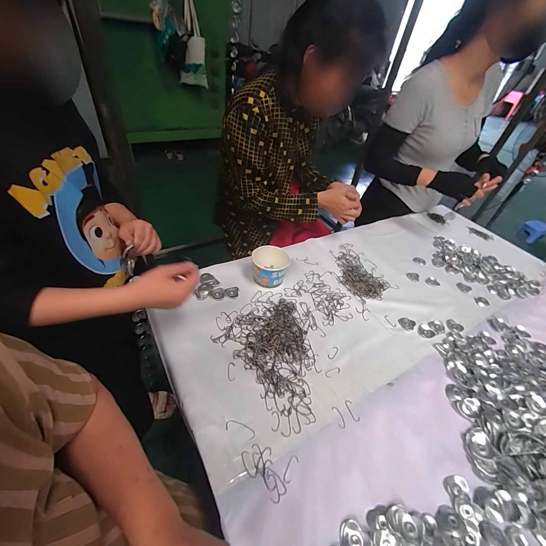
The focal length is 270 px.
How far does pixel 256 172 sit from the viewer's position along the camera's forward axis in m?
0.760

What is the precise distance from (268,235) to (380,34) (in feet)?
1.911

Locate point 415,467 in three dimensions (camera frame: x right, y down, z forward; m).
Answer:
(0.227, 0.309, 0.442)

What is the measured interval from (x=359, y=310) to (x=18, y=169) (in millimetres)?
687

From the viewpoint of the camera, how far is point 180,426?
1098 mm

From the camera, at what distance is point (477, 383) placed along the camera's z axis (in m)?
0.540

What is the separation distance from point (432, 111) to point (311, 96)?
41.7cm

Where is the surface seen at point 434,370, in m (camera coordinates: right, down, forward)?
(0.338, 0.203, 0.576)

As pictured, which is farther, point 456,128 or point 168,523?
point 456,128

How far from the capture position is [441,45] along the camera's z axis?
799mm

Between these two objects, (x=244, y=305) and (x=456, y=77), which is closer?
(x=244, y=305)

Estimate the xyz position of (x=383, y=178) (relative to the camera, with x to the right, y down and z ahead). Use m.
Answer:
(0.417, -0.356, 1.014)

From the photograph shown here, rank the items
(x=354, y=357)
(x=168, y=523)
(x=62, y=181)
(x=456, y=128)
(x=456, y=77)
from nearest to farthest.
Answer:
(x=168, y=523) < (x=62, y=181) < (x=354, y=357) < (x=456, y=77) < (x=456, y=128)

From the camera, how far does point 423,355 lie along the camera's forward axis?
23.53 inches

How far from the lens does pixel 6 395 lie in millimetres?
184

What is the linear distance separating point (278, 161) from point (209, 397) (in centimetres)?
65.5

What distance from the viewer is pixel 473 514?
401 mm

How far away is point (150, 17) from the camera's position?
2027 mm

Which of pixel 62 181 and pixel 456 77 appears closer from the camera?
pixel 62 181

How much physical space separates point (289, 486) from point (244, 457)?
7.6 cm

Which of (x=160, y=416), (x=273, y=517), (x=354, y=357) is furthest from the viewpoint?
(x=160, y=416)

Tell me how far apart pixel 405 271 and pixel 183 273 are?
2.154 ft

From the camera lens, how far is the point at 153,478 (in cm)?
31.1
